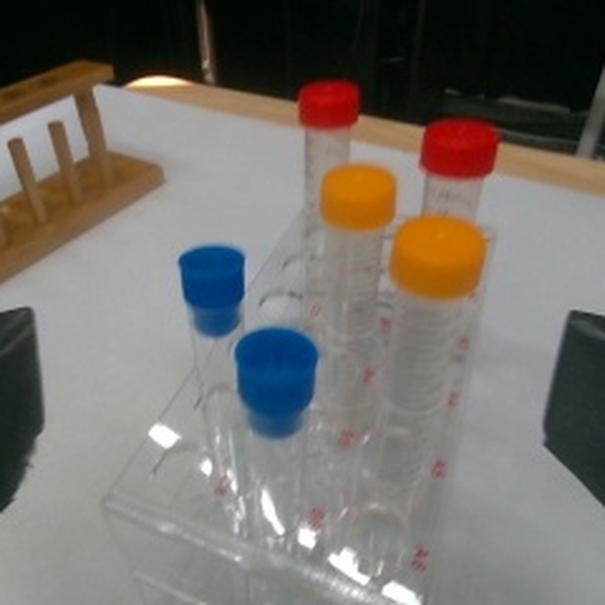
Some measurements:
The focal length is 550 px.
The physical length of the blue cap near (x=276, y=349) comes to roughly 2.1cm.
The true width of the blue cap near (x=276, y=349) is 1.4cm.
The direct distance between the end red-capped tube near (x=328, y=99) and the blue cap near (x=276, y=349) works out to 11.0cm.
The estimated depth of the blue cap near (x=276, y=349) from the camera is 11.0cm.
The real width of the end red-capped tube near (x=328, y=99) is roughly 2.1cm.
